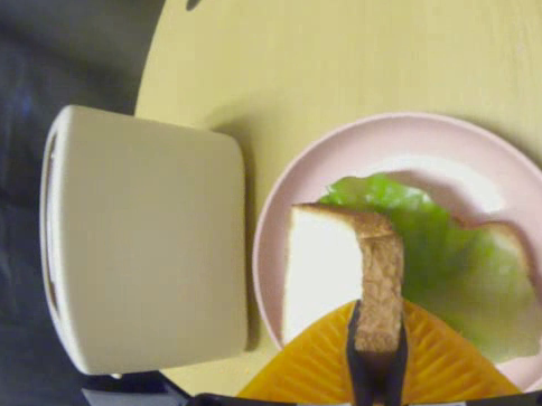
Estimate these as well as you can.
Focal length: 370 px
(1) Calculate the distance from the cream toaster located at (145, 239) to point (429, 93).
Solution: Roughly 22.0 centimeters in a straight line.
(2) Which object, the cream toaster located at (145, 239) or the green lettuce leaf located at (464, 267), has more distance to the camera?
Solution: The cream toaster, it's more distant.
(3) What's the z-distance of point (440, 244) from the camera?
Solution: 16.7 centimeters from the camera.
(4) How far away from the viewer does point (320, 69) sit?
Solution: Roughly 26.6 centimeters.
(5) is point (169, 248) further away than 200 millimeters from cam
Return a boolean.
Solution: true
